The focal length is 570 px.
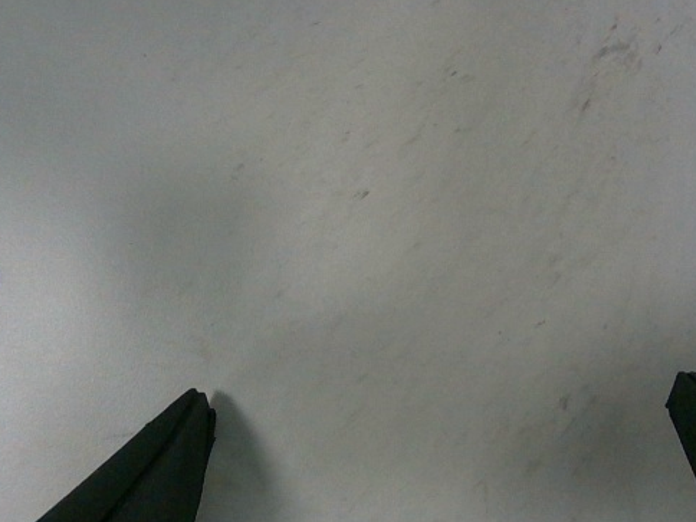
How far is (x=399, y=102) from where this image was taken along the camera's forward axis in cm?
11.5

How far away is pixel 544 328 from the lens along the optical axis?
0.108 m

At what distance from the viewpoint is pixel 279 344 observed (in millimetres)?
104

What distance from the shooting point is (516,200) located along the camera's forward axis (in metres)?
0.113

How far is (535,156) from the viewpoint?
115 mm

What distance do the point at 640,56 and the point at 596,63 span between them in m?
0.011

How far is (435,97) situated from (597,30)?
41 mm

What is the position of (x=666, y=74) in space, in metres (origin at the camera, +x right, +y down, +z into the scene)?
(0.070, -0.041, 0.122)

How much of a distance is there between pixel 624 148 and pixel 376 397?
7.3cm

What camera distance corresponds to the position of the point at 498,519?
0.331 ft

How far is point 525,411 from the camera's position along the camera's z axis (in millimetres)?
105

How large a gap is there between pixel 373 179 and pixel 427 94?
0.022 meters

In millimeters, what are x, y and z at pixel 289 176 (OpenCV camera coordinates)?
(-11, -16, 110)

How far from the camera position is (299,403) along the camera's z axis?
0.102 metres

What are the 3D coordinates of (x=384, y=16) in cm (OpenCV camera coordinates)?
(0.8, -5.1, 11.8)

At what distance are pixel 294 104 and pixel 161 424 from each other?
0.209 feet

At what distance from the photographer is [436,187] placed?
11.2cm
